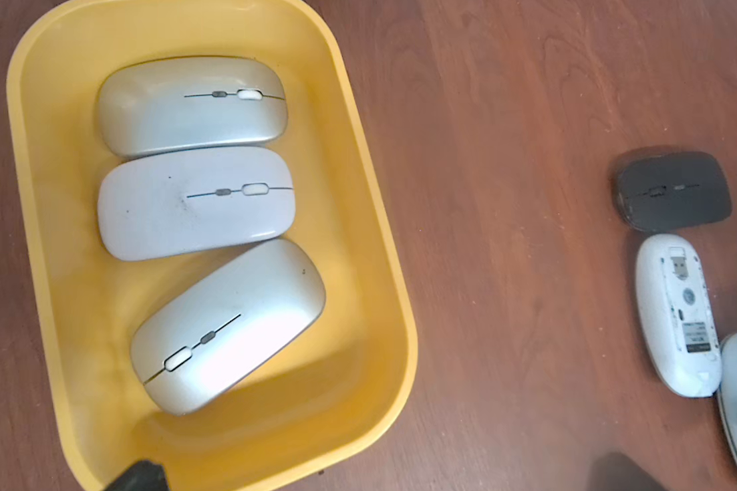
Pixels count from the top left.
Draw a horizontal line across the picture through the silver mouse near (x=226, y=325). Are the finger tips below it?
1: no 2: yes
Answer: 2: yes
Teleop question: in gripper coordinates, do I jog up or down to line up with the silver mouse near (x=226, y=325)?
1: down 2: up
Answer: 1: down
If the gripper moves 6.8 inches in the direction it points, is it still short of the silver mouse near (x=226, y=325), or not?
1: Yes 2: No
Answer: 2: No
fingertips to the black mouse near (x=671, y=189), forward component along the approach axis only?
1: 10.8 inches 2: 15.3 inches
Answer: 1: 10.8 inches
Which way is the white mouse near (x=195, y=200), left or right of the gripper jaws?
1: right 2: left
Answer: 2: left
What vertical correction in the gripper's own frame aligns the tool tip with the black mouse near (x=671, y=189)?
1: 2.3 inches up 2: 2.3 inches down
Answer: 2: 2.3 inches down
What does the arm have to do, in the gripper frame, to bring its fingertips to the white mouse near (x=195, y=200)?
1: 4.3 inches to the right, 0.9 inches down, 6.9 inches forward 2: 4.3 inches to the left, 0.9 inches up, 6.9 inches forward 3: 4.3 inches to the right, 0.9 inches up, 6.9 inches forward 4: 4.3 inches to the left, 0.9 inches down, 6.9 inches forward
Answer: 4: 4.3 inches to the left, 0.9 inches down, 6.9 inches forward
